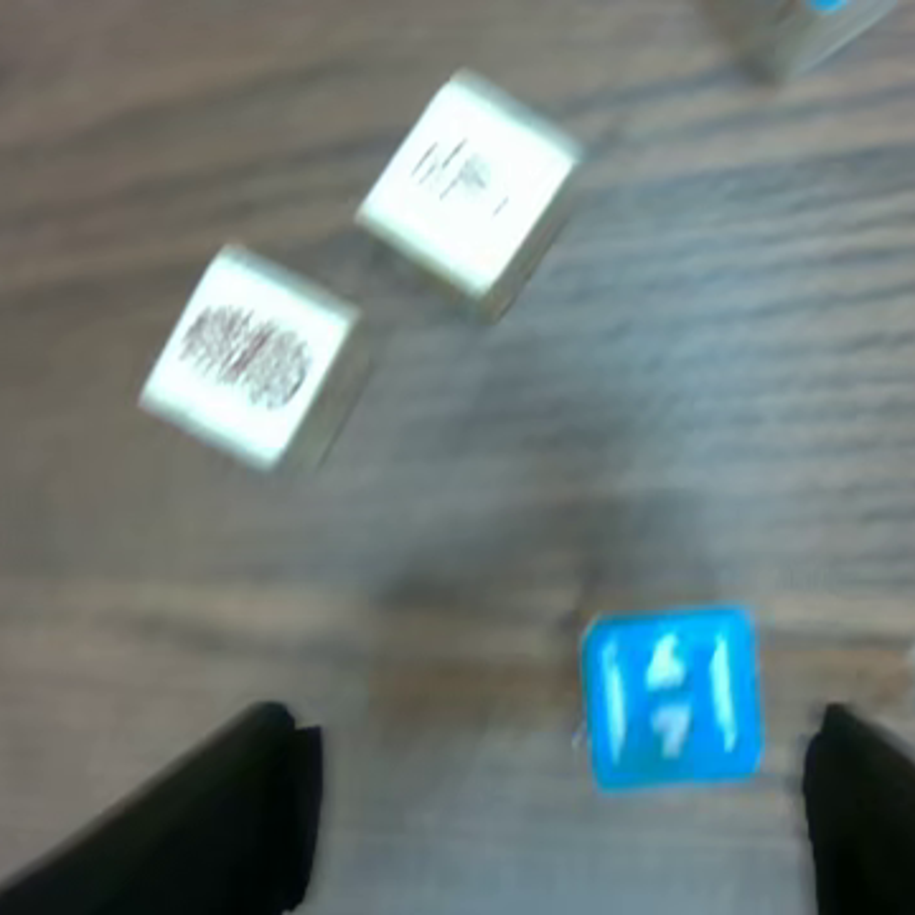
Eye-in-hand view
From the camera's view, the blue-faced cube near (669,662) is not on which side of the pale wooden cube near (257,377): right or left?
A. right
B. left
B
To push the blue-faced cube near (669,662) toward the pale wooden cube near (257,377), which side of the blue-faced cube near (669,662) does my hand go on, left or right, from the camera's view?
A. left
B. right
B
Sorting by position in the frame with the highest in the image listed first, which of the blue-faced cube near (669,662) or the pale wooden cube near (257,377) comes first?
A. the pale wooden cube
B. the blue-faced cube
A
